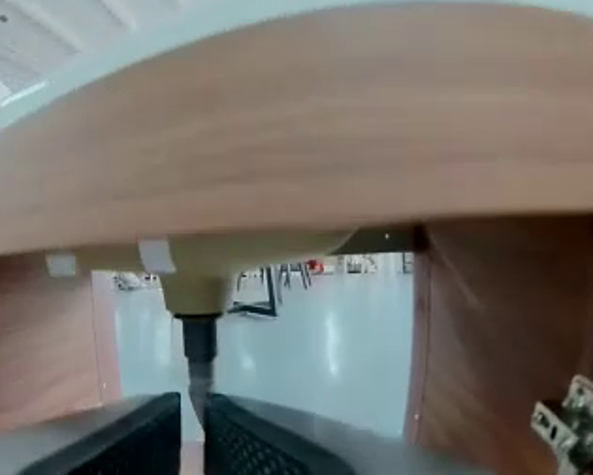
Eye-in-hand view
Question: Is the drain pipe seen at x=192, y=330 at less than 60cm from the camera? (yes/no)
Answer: yes

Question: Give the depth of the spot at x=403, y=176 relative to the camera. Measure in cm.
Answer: 8.7cm or so.

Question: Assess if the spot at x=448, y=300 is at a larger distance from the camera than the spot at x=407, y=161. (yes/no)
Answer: yes

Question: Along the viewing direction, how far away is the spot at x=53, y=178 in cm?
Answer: It's about 9.0cm away.

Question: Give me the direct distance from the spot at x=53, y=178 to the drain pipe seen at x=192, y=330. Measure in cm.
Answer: Looks like 21.1cm.

